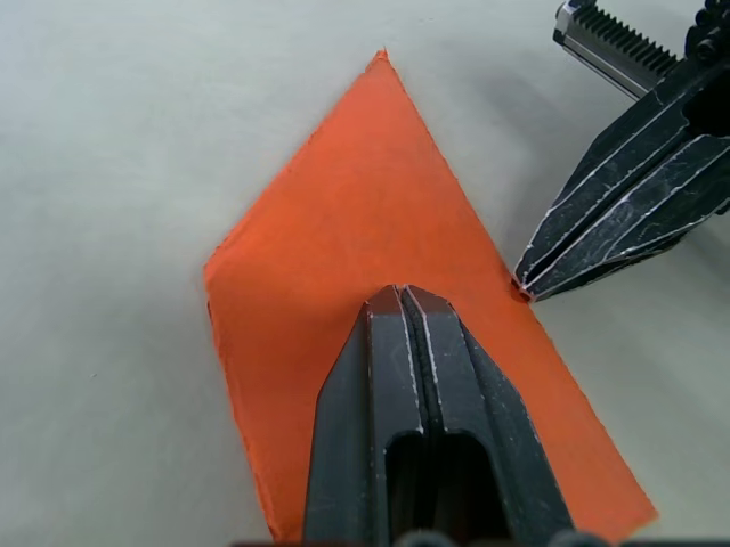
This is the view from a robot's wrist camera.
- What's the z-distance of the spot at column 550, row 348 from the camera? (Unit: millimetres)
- Around 109 mm.
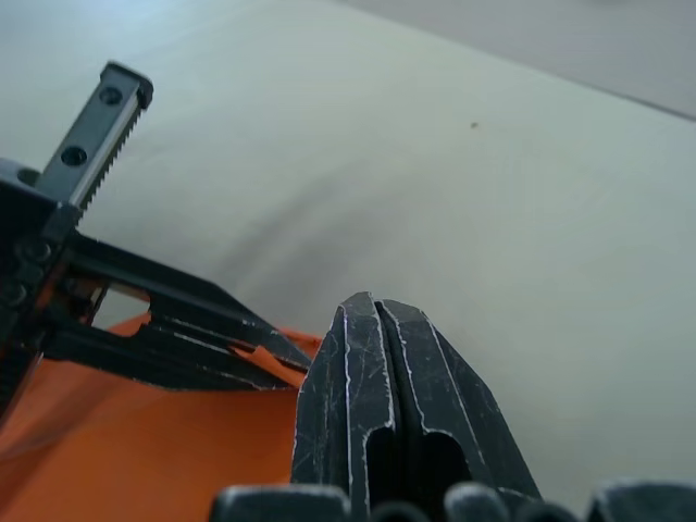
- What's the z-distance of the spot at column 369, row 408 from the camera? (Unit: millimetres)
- Around 60 mm.
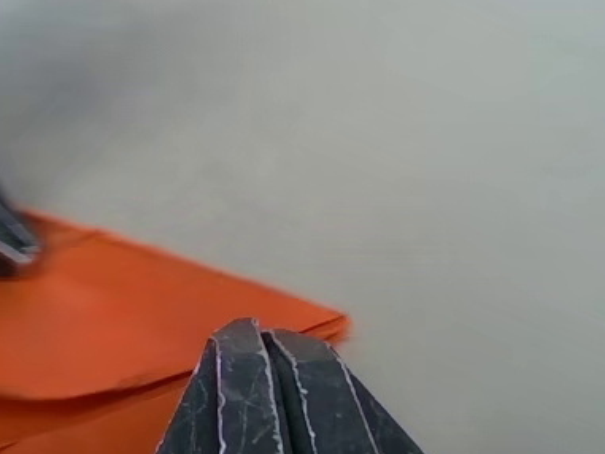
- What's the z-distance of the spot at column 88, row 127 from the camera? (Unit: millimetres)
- Around 149 mm.
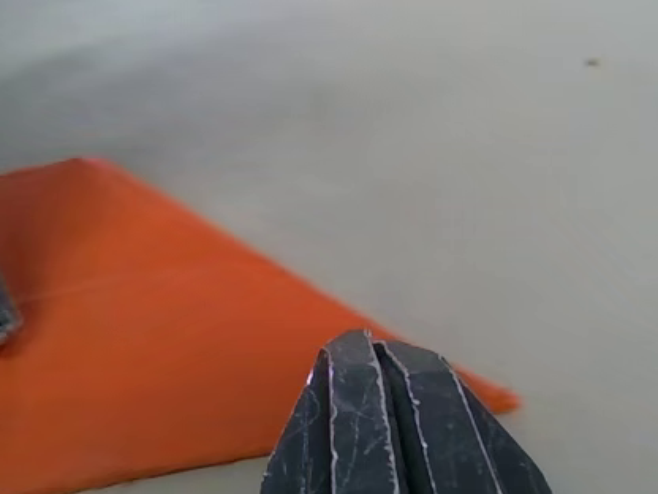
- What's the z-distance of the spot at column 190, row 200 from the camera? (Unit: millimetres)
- Around 142 mm.
